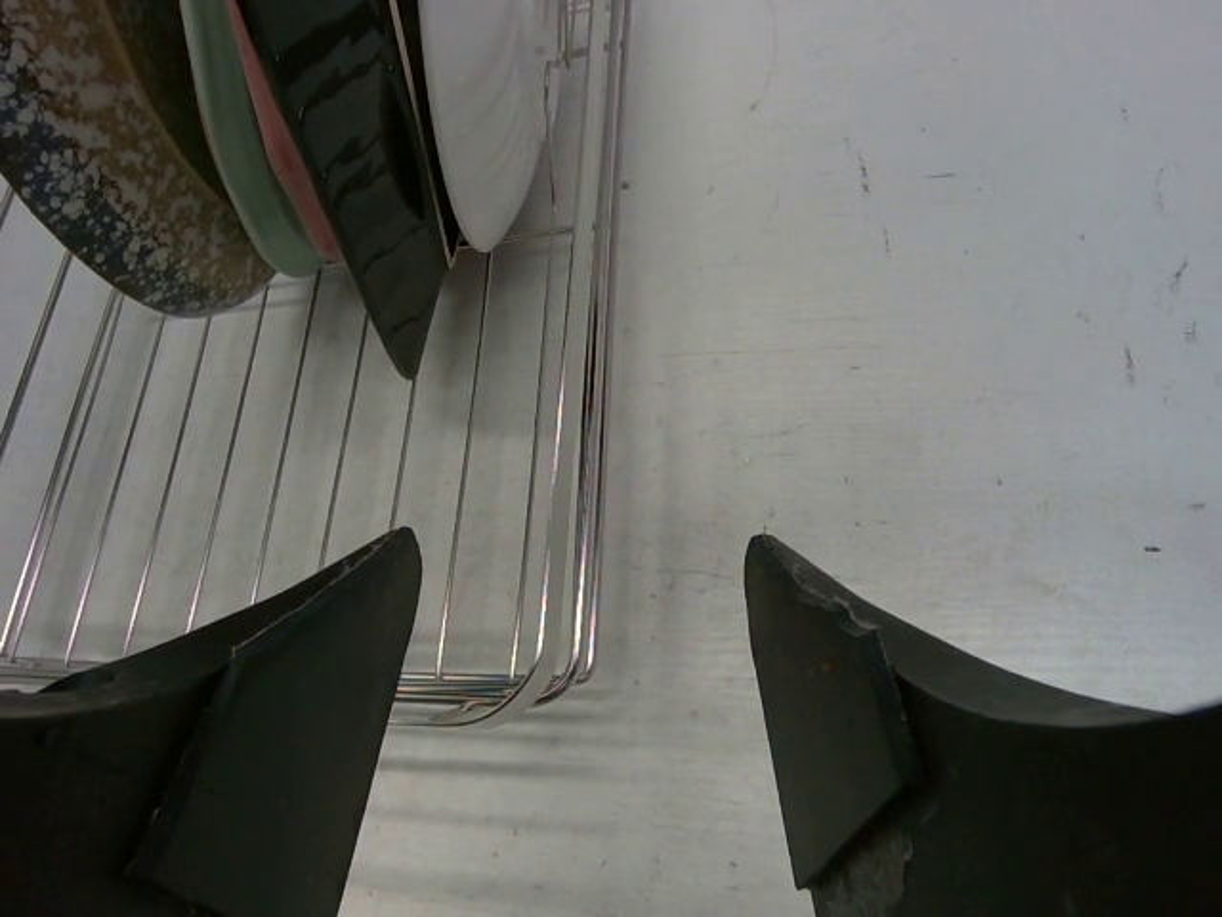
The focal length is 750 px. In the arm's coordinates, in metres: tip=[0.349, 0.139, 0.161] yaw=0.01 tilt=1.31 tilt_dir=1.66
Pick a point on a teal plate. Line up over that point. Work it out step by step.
Teal plate: pixel (260, 201)
Going straight down, the gripper lands at: (702, 666)
Gap right in the picture ≈ -0.129 m
Gap up in the picture ≈ 0.145 m
Picture right, in the arm's axes = (cos(yaw), sin(yaw)) = (cos(0.01), sin(0.01)) = (1.000, 0.010)
Picture up, in the arm's axes = (-sin(yaw), cos(yaw)) = (-0.010, 1.000)
Move = gap right × picture right + gap up × picture up = -0.129 × (1.000, 0.010) + 0.145 × (-0.010, 1.000) = (-0.130, 0.144) m
Goal = tip + move = (0.349, 0.139) + (-0.130, 0.144) = (0.219, 0.283) m
Distance to move = √((-0.130)² + 0.144²) = 0.194 m
Lined up before moving (within 0.02 m)? 0.194 ≥ 0.02, so no
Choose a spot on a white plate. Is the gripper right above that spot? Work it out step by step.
White plate: pixel (489, 48)
Going straight down, the gripper lands at: (702, 666)
Gap right in the picture ≈ -0.035 m
Gap up in the picture ≈ 0.167 m
Picture right, in the arm's axes = (cos(yaw), sin(yaw)) = (cos(0.01), sin(0.01)) = (1.000, 0.010)
Picture up, in the arm's axes = (-sin(yaw), cos(yaw)) = (-0.010, 1.000)
Move = gap right × picture right + gap up × picture up = -0.035 × (1.000, 0.010) + 0.167 × (-0.010, 1.000) = (-0.037, 0.167) m
Goal = tip + move = (0.349, 0.139) + (-0.037, 0.167) = (0.312, 0.306) m
Distance to move = √((-0.037)² + 0.167²) = 0.171 m
Lined up (within 0.02 m)? 0.171 ≥ 0.02, so no
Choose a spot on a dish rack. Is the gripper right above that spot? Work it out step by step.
Dish rack: pixel (193, 463)
Going straight down, the gripper lands at: (702, 666)
Gap right in the picture ≈ -0.251 m
Gap up in the picture ≈ 0.108 m
Picture right, in the arm's axes = (cos(yaw), sin(yaw)) = (cos(0.01), sin(0.01)) = (1.000, 0.010)
Picture up, in the arm's axes = (-sin(yaw), cos(yaw)) = (-0.010, 1.000)
Move = gap right × picture right + gap up × picture up = -0.251 × (1.000, 0.010) + 0.108 × (-0.010, 1.000) = (-0.252, 0.105) m
Goal = tip + move = (0.349, 0.139) + (-0.252, 0.105) = (0.097, 0.244) m
Distance to move = √((-0.252)² + 0.105²) = 0.273 m
Lined up (within 0.02 m)? 0.273 ≥ 0.02, so no
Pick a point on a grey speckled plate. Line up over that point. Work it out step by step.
Grey speckled plate: pixel (104, 148)
Going straight down, the gripper lands at: (702, 666)
Gap right in the picture ≈ -0.139 m
Gap up in the picture ≈ 0.125 m
Picture right, in the arm's axes = (cos(yaw), sin(yaw)) = (cos(0.01), sin(0.01)) = (1.000, 0.010)
Picture up, in the arm's axes = (-sin(yaw), cos(yaw)) = (-0.010, 1.000)
Move = gap right × picture right + gap up × picture up = -0.139 × (1.000, 0.010) + 0.125 × (-0.010, 1.000) = (-0.140, 0.124) m
Goal = tip + move = (0.349, 0.139) + (-0.140, 0.124) = (0.209, 0.263) m
Distance to move = √((-0.140)² + 0.124²) = 0.187 m
Lined up before moving (within 0.02 m)? 0.187 ≥ 0.02, so no
